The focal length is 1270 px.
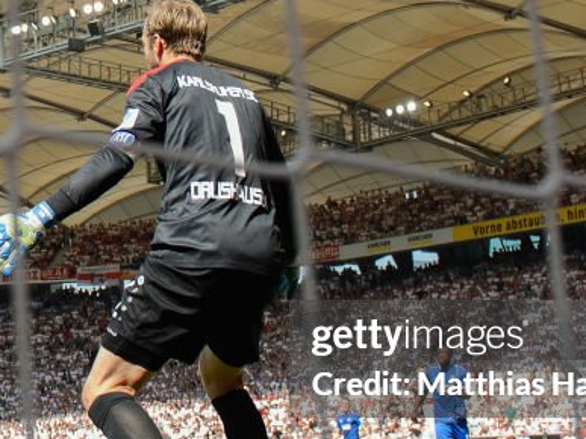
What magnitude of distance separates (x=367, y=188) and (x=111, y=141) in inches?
1201

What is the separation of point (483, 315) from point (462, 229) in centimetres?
510

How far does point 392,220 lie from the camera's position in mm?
32320

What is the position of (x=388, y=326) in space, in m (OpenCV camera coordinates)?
(1.92, 2.18, 26.48)

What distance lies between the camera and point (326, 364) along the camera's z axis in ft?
71.5

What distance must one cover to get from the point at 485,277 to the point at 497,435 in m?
12.6

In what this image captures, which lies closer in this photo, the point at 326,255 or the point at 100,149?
the point at 100,149

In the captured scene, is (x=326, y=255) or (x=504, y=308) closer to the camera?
(x=504, y=308)

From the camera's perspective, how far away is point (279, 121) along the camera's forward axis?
27921 millimetres

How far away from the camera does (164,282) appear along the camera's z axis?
4.30m

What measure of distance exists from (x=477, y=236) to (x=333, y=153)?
1069 inches

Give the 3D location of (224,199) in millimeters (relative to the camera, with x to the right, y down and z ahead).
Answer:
(-235, -71, 4363)

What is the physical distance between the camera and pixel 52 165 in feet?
102

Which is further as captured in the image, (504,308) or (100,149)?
(504,308)

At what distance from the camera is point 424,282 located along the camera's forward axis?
31165 millimetres

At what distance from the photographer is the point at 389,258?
1267 inches

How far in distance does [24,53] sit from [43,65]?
223 cm

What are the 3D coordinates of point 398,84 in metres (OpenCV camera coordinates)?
(2.28, -2.96, 28.03)

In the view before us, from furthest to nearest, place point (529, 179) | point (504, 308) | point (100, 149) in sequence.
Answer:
point (529, 179), point (504, 308), point (100, 149)

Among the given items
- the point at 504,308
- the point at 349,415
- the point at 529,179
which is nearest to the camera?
the point at 349,415

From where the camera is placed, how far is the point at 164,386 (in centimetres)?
2928

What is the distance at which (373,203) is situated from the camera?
33.3m

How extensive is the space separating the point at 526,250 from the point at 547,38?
18.6 feet
